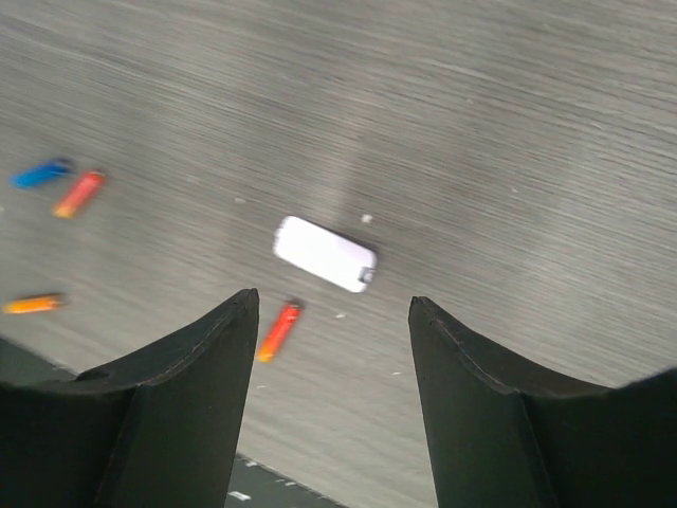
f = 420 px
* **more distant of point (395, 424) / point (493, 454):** point (395, 424)
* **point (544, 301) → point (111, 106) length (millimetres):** 289
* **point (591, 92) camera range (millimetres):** 203
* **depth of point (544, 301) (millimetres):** 226
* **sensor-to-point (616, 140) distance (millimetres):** 204
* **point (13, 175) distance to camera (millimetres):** 292
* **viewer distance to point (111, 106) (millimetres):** 265
